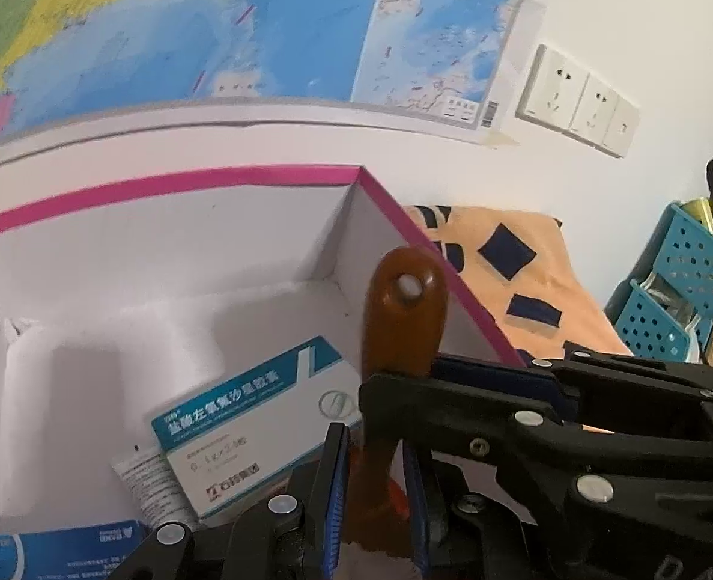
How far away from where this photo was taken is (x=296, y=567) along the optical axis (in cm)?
6.0

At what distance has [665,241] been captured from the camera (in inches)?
24.16

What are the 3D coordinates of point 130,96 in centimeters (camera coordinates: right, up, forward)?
(-15.3, 13.7, 19.2)

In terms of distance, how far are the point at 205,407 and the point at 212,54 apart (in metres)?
0.224

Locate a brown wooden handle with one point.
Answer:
[406,325]

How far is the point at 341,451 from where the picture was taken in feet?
0.314

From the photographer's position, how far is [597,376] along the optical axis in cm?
9.6

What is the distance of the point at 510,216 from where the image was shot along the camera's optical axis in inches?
15.27

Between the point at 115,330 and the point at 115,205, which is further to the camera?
the point at 115,330

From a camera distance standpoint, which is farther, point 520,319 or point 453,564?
point 520,319

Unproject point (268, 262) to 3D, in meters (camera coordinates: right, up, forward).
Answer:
(-0.067, 0.022, 0.278)

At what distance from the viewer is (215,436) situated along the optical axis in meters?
0.167

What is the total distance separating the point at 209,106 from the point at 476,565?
0.282m

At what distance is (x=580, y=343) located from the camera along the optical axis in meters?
0.336

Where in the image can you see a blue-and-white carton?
[65,553]

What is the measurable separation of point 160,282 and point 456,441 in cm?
23.9

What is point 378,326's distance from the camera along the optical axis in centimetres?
10.1

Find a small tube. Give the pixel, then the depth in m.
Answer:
[149,487], 0.150 m

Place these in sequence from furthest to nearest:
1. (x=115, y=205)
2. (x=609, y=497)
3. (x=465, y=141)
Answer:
(x=465, y=141)
(x=115, y=205)
(x=609, y=497)

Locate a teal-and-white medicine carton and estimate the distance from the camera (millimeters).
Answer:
(257, 421), 177 millimeters

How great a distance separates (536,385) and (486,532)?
0.051 meters
